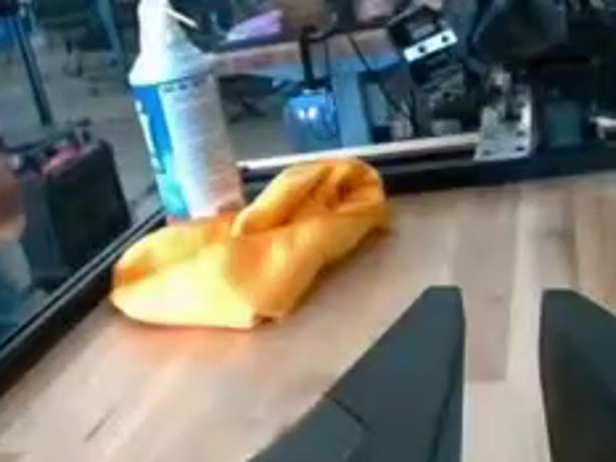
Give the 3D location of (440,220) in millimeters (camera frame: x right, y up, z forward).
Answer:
(111, 9, 707)

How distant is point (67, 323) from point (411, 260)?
0.834 ft

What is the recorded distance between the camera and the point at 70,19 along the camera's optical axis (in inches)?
192.28

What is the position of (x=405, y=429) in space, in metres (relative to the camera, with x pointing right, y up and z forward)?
(0.008, -0.015, 0.068)

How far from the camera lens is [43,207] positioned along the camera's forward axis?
2952 mm

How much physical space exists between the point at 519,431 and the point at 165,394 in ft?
0.725

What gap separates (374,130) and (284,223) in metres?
1.789

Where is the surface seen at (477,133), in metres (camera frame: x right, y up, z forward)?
(0.171, 0.098, 0.843)

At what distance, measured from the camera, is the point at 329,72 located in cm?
229.7

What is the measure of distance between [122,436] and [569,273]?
295 millimetres

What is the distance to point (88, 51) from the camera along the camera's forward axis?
4927 millimetres

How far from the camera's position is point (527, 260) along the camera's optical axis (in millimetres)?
594

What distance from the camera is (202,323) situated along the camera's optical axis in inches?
23.72

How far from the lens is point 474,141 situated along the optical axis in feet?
2.693

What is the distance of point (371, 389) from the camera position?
0.248ft

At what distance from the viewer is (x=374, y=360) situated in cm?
8.2

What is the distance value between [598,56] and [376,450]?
0.690m
